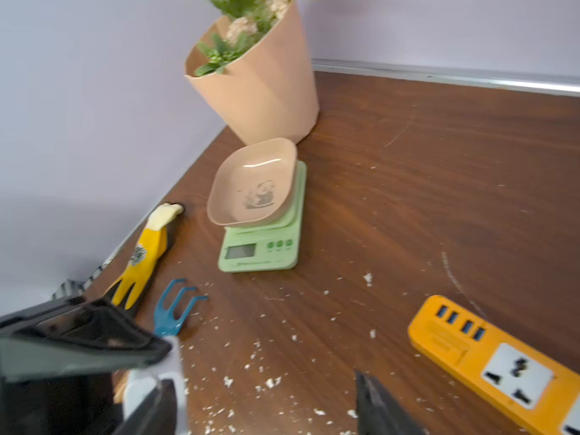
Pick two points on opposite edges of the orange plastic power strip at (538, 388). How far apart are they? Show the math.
Actual size ≈ 5.2 cm
Edges: (518, 423), (555, 361)
Apparent size = √((555 - 518)² + (423 - 361)²) = 72 px
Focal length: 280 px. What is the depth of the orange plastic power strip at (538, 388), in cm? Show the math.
Depth = focal length × actual size / apparent size = 280 × 5.2 / 72 = 20.2 cm
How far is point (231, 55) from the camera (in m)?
0.404
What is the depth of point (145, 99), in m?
0.626
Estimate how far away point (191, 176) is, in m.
0.650
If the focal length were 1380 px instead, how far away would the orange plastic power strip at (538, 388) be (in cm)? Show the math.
Depth = focal length × actual size / apparent size = 1380 × 5.2 / 72 = 99.7 cm
